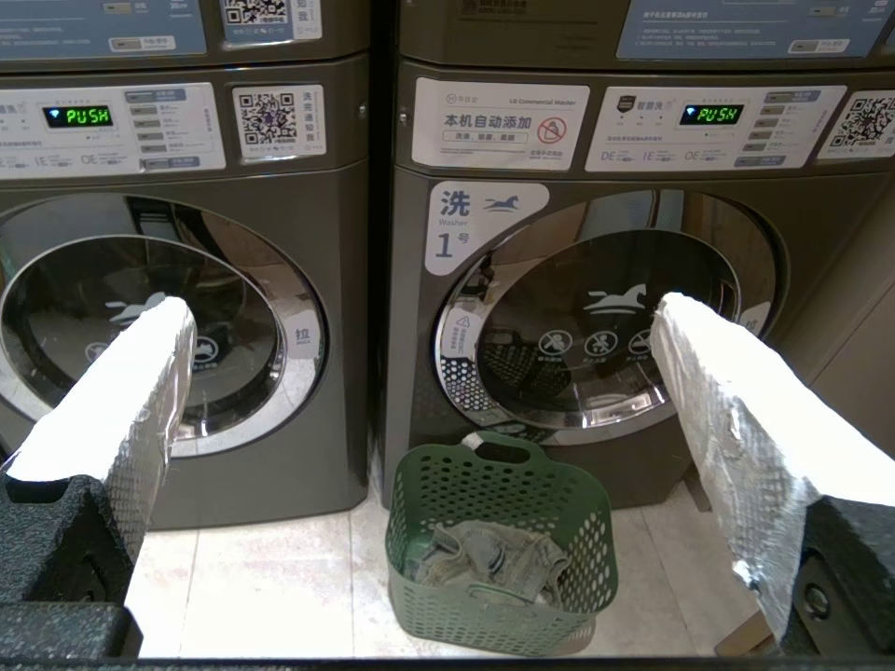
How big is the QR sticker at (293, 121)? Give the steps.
Real size ~ 9.9 cm
Endpoints: (238, 124), (324, 120)
Size in the image = sqrt((324 - 238)**2 + (124 - 120)**2) = 86 px
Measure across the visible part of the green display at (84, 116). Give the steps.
Real size ~ 7.0 cm
Endpoints: (45, 117), (110, 116)
Size in the image = sqrt((110 - 45)**2 + (117 - 116)**2) = 65 px
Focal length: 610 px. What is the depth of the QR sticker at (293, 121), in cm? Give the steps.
Depth = focal length * real size / size in the image = 610 * 9.9 / 86 = 70.2 cm
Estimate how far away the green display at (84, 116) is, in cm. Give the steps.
Depth = focal length * real size / size in the image = 610 * 7.0 / 65 = 65.7 cm
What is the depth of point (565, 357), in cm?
100.9
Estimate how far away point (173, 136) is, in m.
0.699
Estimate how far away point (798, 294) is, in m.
0.947
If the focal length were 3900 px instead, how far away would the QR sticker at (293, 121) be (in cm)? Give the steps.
Depth = focal length * real size / size in the image = 3900 * 9.9 / 86 = 449.0 cm
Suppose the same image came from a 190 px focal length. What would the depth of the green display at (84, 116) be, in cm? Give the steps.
Depth = focal length * real size / size in the image = 190 * 7.0 / 65 = 20.5 cm
